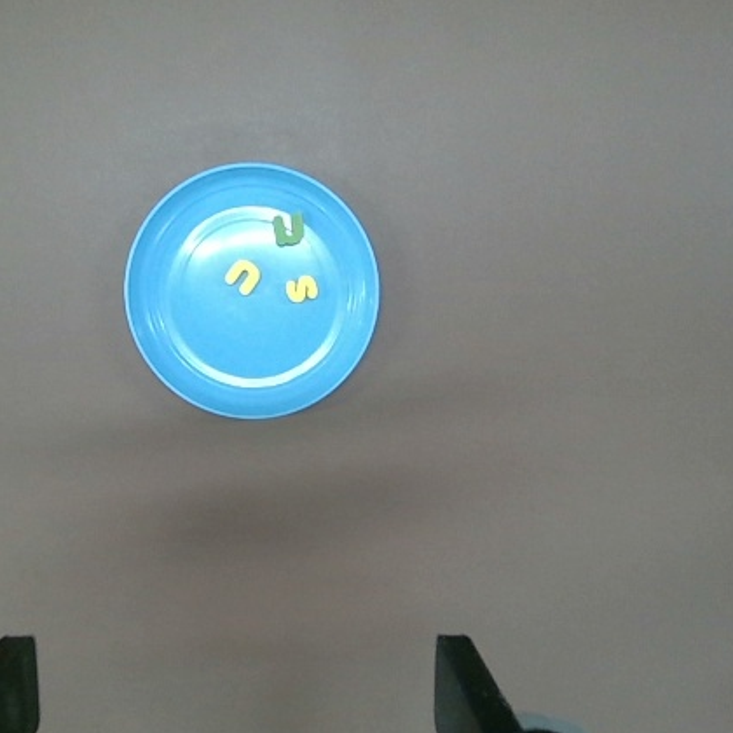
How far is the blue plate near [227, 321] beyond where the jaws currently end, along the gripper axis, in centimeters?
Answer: 38.9 cm
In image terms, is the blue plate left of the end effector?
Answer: yes
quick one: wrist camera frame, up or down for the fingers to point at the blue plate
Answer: up
